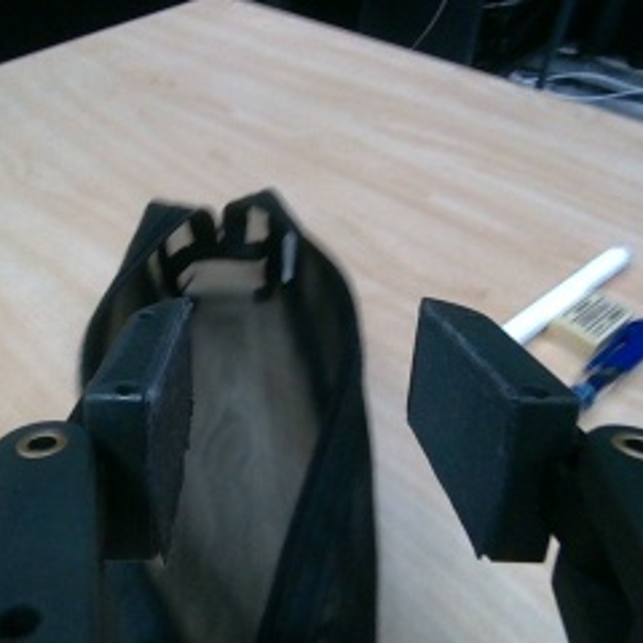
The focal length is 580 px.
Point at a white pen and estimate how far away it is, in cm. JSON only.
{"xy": [555, 301], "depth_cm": 28.3}
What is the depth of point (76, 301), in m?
0.31
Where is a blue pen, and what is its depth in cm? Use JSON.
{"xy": [641, 336], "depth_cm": 26.9}
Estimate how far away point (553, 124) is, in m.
0.43
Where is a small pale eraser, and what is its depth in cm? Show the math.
Position in the image: (590, 322)
Edges: (574, 309), (606, 341)
Size in the image = sqrt((606 - 574)^2 + (341 - 309)^2) = 45 px
Actual size: about 2.0 cm
Distance = focal length * actual size / size in the image = 580 * 2.0 / 45 = 25.8 cm
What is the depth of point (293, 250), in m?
0.26
